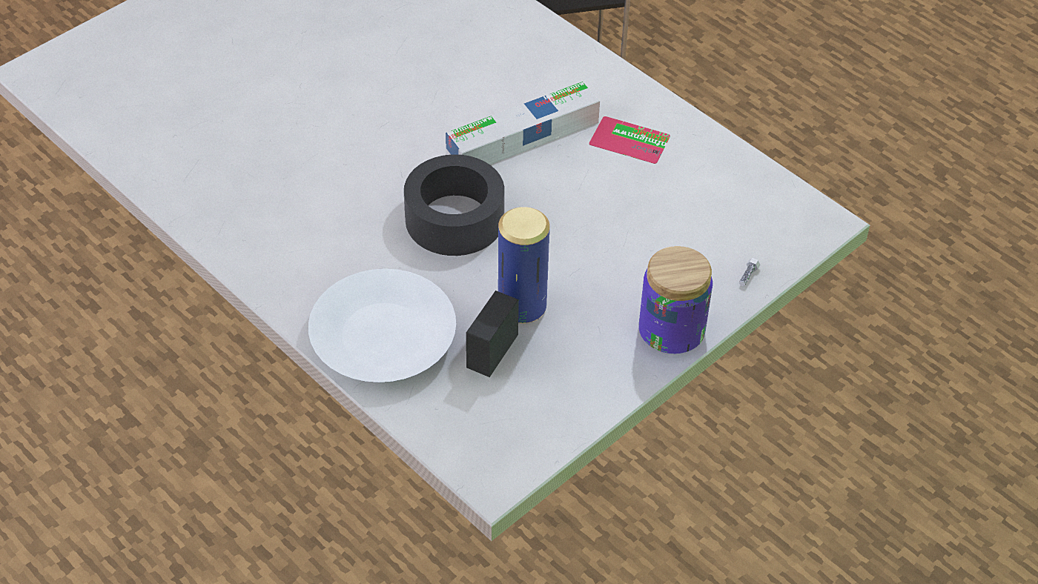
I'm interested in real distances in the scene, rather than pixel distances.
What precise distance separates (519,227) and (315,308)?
0.245 metres

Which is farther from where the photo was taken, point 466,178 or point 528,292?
point 466,178

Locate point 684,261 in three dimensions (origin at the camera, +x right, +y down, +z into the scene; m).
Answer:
(0.172, -0.031, 1.701)

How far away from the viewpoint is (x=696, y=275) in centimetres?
168.9

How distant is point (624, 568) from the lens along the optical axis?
99.56 inches

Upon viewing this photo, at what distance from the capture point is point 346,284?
1784 mm

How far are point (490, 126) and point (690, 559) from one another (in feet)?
3.008

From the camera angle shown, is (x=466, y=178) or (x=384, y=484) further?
(x=384, y=484)

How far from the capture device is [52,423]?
8.841ft

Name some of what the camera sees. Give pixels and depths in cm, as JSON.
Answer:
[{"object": "box", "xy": [491, 333], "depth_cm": 168.8}]

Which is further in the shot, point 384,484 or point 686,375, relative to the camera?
point 384,484

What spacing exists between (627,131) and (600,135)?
34 millimetres

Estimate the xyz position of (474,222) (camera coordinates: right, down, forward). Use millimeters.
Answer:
(-49, -76, 1807)

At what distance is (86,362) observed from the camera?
9.117 ft

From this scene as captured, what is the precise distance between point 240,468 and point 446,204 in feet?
3.015

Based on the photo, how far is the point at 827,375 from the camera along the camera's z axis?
278.3cm

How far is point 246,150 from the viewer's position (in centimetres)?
194.5

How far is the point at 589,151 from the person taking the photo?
1952mm
